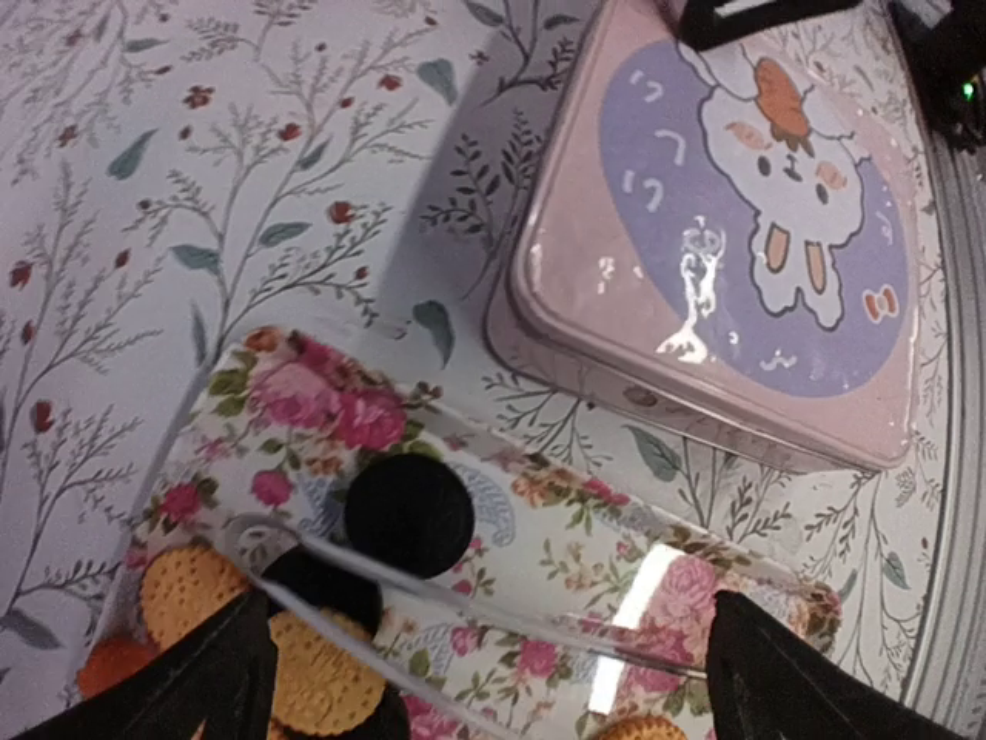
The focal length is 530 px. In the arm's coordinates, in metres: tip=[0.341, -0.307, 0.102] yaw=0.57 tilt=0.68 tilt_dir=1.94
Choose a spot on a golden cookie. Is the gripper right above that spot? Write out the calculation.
Golden cookie: at (190, 581)
Where the gripper would land: (452, 563)
Error right in the image ~ -0.097 m
Error up in the image ~ -0.013 m
Image right, in the arm's axes = (cos(yaw), sin(yaw)) = (cos(0.57), sin(0.57)) = (0.842, 0.540)
Image up, in the arm's axes = (-sin(yaw), cos(yaw)) = (-0.540, 0.842)
Move = error right * image right + error up * image up = -0.097 * (0.842, 0.540) + (-0.013) * (-0.540, 0.842) = (-0.075, -0.063) m
Target = tip + move = (0.341, -0.307) + (-0.075, -0.063) = (0.266, -0.370) m
Distance to move = sqrt((-0.075)**2 + (-0.063)**2) = 0.098 m
Lined up (within 0.02 m)? 0.098 >= 0.02, so no
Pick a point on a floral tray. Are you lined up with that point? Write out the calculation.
Floral tray: at (282, 427)
Where the gripper would land: (452, 563)
Error right in the image ~ -0.065 m
Error up in the image ~ 0.047 m
Image right, in the arm's axes = (cos(yaw), sin(yaw)) = (cos(0.57), sin(0.57)) = (0.842, 0.540)
Image up, in the arm's axes = (-sin(yaw), cos(yaw)) = (-0.540, 0.842)
Move = error right * image right + error up * image up = -0.065 * (0.842, 0.540) + 0.047 * (-0.540, 0.842) = (-0.080, 0.004) m
Target = tip + move = (0.341, -0.307) + (-0.080, 0.004) = (0.261, -0.303) m
Distance to move = sqrt((-0.080)**2 + 0.004**2) = 0.080 m
Lined up (within 0.02 m)? 0.080 >= 0.02, so no
